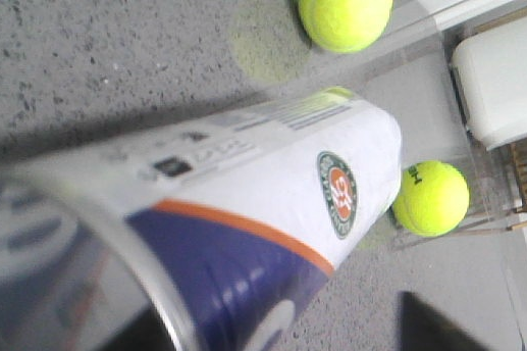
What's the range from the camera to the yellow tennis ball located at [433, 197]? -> 41.5 cm or so.
